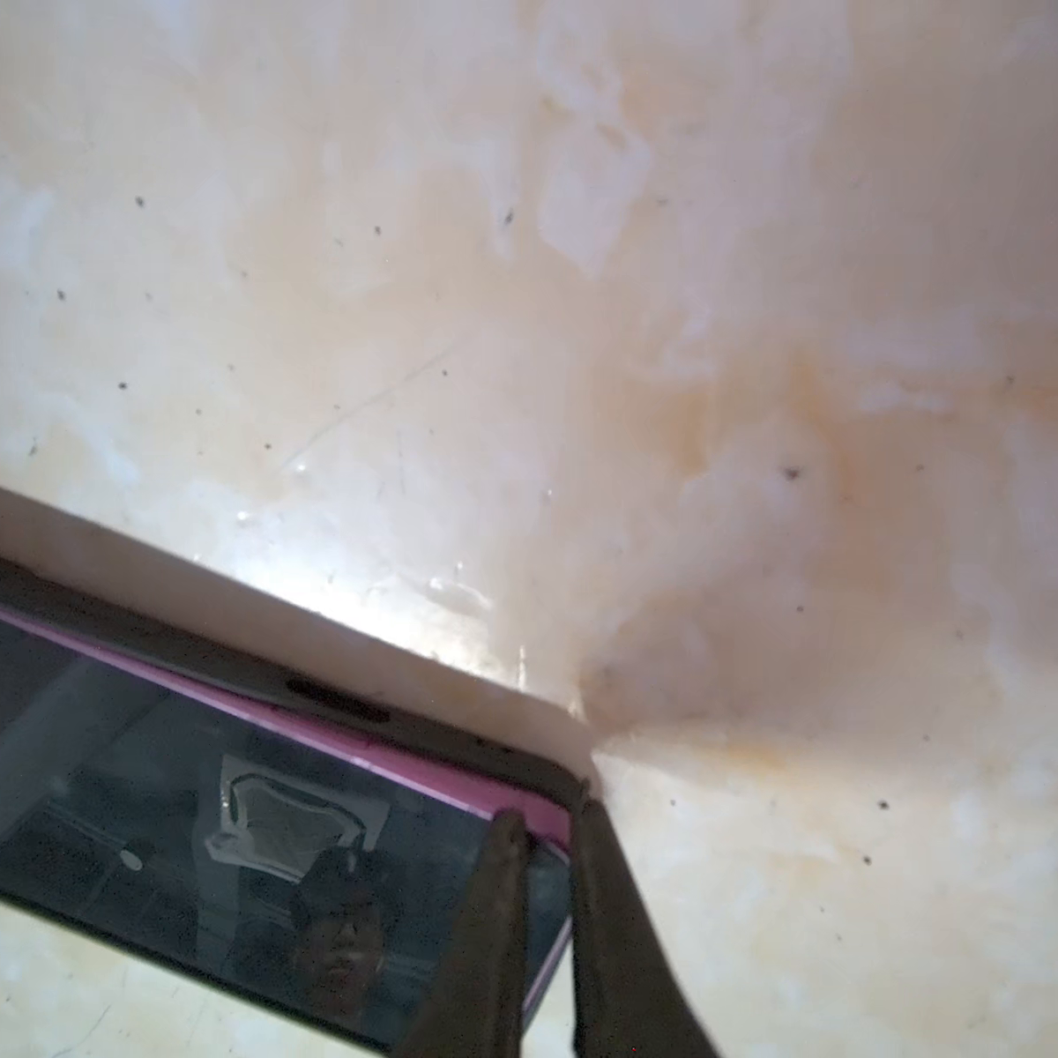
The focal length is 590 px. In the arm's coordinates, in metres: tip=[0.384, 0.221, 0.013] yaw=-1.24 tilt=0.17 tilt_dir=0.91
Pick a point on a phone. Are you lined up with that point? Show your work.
Phone: pixel (93, 765)
Where the gripper would land: (541, 852)
Error right in the picture ≈ -0.079 m
Error up in the picture ≈ 0.006 m
Picture right, in the arm's axes = (cos(yaw), sin(yaw)) = (cos(-1.24), sin(-1.24)) = (0.325, -0.946)
Picture up, in the arm's axes = (-sin(yaw), cos(yaw)) = (0.946, 0.325)
Move = error right · picture right + error up · picture up = -0.079 · (0.325, -0.946) + 0.006 · (0.946, 0.325) = (-0.020, 0.077) m
New position = tip + move = (0.384, 0.221) + (-0.020, 0.077) = (0.364, 0.298) m
Distance to move = √((-0.020)² + 0.077²) = 0.080 m
Lined up (within 0.02 m)? 0.080 ≥ 0.02, so no
